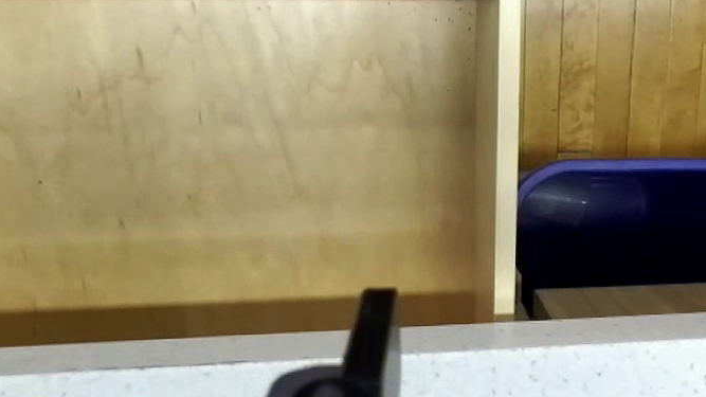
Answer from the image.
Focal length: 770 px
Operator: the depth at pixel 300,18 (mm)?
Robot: 511 mm
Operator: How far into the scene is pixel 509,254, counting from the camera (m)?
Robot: 0.451 m
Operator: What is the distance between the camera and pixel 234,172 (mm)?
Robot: 535 mm
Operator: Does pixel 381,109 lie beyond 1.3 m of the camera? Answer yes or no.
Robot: no
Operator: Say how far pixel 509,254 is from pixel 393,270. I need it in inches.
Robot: 4.6 in
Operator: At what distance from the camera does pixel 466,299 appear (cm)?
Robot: 55.1 cm
